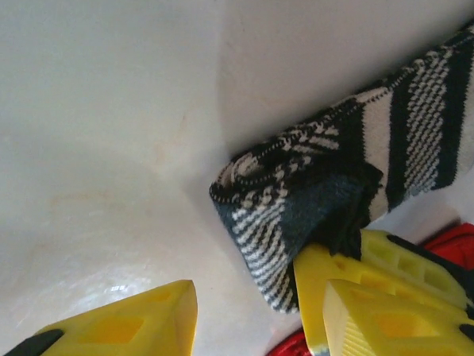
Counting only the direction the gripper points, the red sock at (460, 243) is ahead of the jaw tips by 119 millimetres.
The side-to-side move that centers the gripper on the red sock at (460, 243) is 151 millimetres to the right.
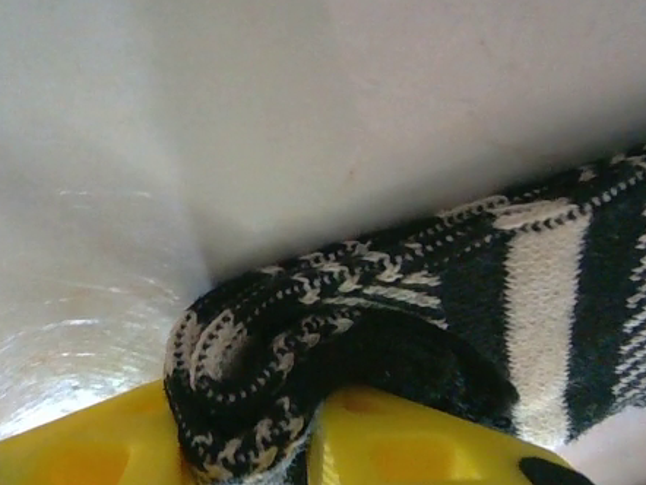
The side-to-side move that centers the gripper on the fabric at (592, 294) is 53 millimetres to the right.
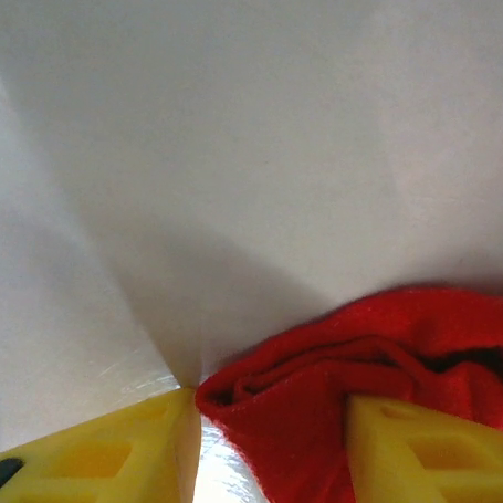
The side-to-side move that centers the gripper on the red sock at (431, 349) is 30 millimetres to the right.
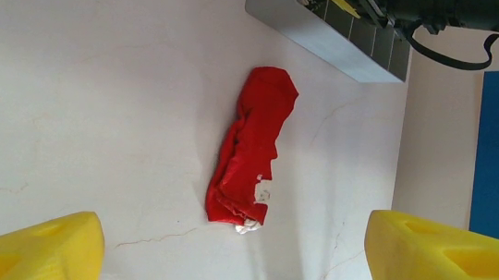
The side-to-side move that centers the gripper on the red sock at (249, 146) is 23 millimetres to the right.
